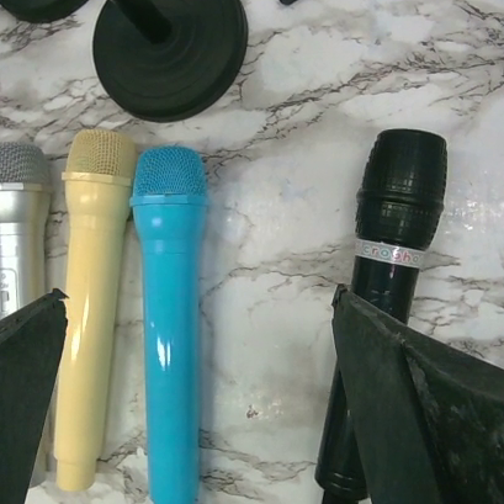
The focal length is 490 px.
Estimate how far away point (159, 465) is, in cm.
28.8
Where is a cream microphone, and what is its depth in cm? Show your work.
Location: (100, 164)
Edges: (62, 488), (104, 130)
Apparent size = sqrt((104 - 62)^2 + (488 - 130)^2) = 360 px
Physical size ≈ 23.0 cm
Depth = focal length * physical size / apparent size = 490 * 23.0 / 360 = 31.3 cm
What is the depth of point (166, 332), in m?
0.287
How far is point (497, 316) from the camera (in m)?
0.269
